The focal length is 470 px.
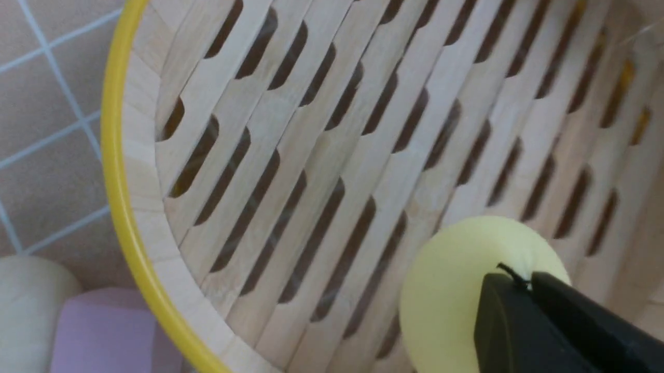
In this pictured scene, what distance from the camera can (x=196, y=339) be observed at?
0.142 m

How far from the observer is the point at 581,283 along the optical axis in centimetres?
18.3

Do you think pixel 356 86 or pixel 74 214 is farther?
pixel 74 214

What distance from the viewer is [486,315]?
0.108 m

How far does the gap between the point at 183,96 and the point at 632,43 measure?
183mm

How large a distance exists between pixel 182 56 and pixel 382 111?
78mm

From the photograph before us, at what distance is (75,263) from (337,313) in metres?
0.118

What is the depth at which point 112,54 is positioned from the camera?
153mm

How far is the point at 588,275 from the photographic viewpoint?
0.184 metres

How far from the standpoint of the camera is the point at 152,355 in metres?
0.166

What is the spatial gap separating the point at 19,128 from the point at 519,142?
0.218 metres

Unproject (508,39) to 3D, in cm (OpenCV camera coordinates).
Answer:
(7.1, -6.3, 19.2)

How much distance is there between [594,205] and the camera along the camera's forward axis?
18.7 centimetres

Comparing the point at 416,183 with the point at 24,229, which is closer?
the point at 416,183

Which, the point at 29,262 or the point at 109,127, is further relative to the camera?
the point at 29,262

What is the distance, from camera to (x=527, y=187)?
187 millimetres

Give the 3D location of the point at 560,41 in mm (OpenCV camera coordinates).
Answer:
(95, -64, 198)
